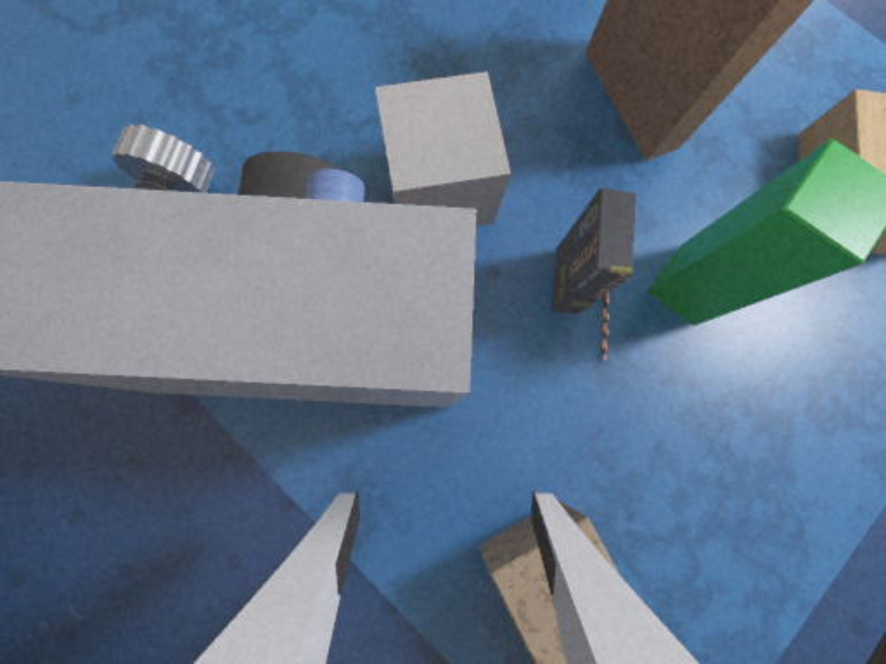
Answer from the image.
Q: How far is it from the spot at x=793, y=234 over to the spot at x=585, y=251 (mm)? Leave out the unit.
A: 64
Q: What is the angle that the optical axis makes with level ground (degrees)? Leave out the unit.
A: 79
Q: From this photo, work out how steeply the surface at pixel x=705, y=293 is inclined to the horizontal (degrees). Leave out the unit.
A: 90
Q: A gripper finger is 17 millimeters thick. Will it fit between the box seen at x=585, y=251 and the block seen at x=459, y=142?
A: Yes
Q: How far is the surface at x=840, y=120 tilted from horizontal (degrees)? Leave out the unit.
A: 90
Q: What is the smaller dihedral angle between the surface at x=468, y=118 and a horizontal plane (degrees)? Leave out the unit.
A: 0
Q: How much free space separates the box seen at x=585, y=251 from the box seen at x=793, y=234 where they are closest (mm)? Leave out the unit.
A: 33
